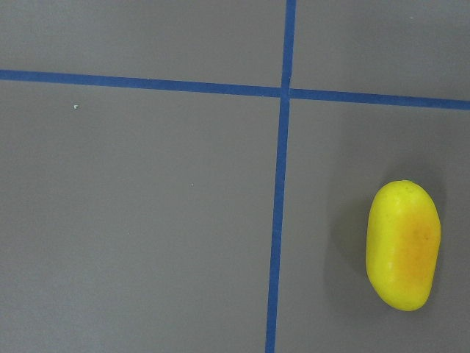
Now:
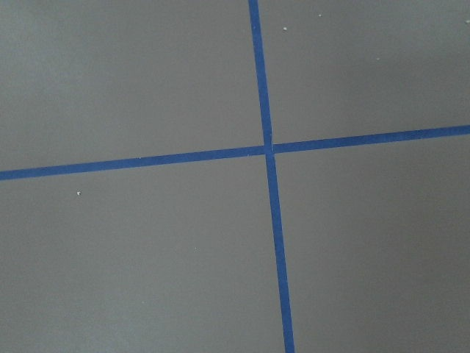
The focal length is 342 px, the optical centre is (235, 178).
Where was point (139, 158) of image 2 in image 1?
[147, 79]
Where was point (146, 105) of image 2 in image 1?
[163, 24]
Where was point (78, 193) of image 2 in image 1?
[75, 106]
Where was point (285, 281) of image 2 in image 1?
[279, 231]
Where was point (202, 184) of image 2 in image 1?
[209, 118]
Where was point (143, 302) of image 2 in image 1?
[128, 232]
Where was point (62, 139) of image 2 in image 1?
[65, 45]
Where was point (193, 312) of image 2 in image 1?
[179, 249]
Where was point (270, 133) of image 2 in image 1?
[289, 76]
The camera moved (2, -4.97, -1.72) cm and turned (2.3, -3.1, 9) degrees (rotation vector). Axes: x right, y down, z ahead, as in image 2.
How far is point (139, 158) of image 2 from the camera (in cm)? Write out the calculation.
Match in image 1: (147, 79)
Lens distortion: small
Without the rotation = (147, 79) rotated by (-2.3, 3.1, -9) degrees = (154, 108)
Shift in y = 108 - 158 = -50 px
Pixels from centre = 108 - 178 = -70 px
Depth = (focal length · move down - pixels from centre · move ahead) / shift = (342 · (-4.97) - (-70) · (-1.72)) / (-50) = (-1699.74 - 120.4) / (-50) = -1820.14 / (-50) = 36.4 cm
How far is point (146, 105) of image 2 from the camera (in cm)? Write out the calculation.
Match in image 1: (163, 24)
Lens distortion: small
Without the rotation = (163, 24) rotated by (-2.3, 3.1, -9) degrees = (162, 53)
Shift in y = 53 - 105 = -52 px
Pixels from centre = 53 - 178 = -125 px
Depth = (focal length · move down - pixels from centre · move ahead) / shift = (342 · (-4.97) - (-125) · (-1.72)) / (-52) = (-1699.74 - 215) / (-52) = -1914.74 / (-52) = 36.8 cm
